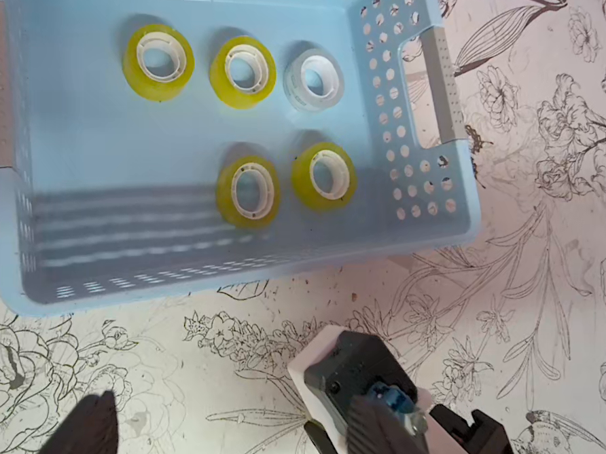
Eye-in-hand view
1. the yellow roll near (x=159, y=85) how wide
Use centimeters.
4.6 cm
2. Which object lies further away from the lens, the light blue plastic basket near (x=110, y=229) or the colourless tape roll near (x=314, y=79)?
the colourless tape roll
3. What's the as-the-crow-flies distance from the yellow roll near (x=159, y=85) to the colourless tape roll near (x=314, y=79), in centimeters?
13.9 cm
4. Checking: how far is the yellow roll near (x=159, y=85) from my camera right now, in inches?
12.4 in
